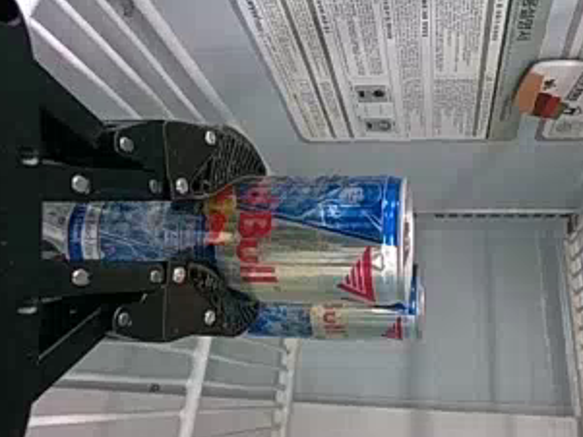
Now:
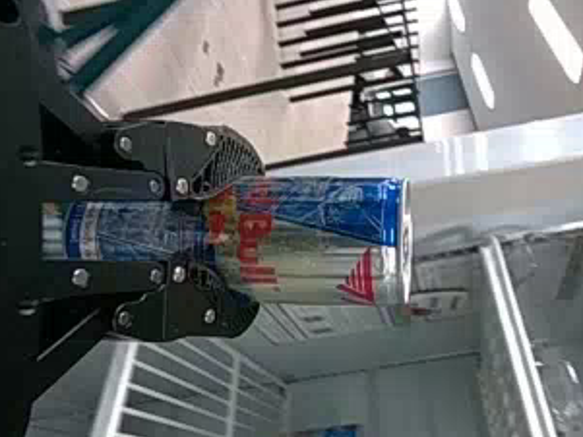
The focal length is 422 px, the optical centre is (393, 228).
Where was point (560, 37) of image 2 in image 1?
out of view
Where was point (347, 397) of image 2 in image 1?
hidden
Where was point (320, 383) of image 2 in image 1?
hidden
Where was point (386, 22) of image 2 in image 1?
out of view
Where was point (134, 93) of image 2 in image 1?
out of view
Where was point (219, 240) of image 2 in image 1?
moved
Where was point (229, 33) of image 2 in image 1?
out of view
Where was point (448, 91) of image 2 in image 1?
out of view
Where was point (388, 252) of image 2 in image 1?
moved
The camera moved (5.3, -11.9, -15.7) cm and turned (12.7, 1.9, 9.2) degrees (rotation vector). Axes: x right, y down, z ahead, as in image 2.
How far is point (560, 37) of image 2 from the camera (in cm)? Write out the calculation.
Match in image 1: out of view, so can't triangulate
Estimated depth ≈ 325.2 cm
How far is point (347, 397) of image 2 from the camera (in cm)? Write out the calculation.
Match in image 1: hidden, so can't triangulate
Estimated depth ≈ 59.5 cm
